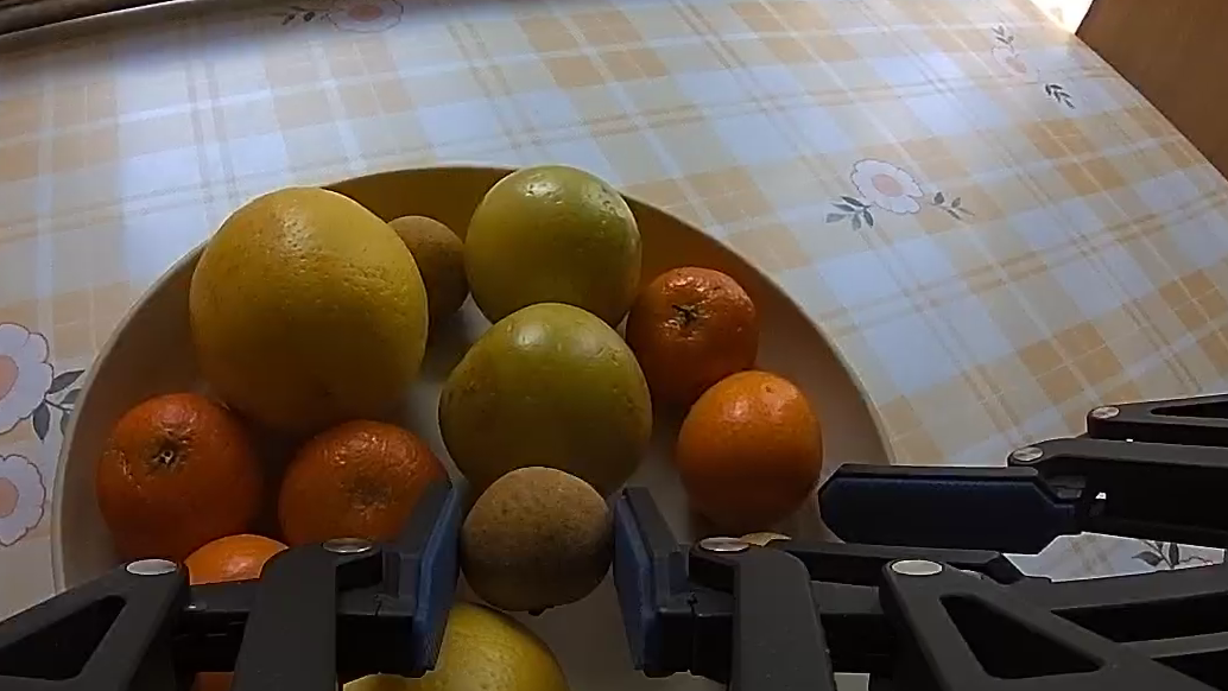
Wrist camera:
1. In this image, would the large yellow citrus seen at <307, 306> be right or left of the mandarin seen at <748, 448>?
left
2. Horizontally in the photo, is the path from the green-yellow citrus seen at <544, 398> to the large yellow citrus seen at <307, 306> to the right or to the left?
left
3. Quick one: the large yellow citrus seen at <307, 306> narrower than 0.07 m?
yes
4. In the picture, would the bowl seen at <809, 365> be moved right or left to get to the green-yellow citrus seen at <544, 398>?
left
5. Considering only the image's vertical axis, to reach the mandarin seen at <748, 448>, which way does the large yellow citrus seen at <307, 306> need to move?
down
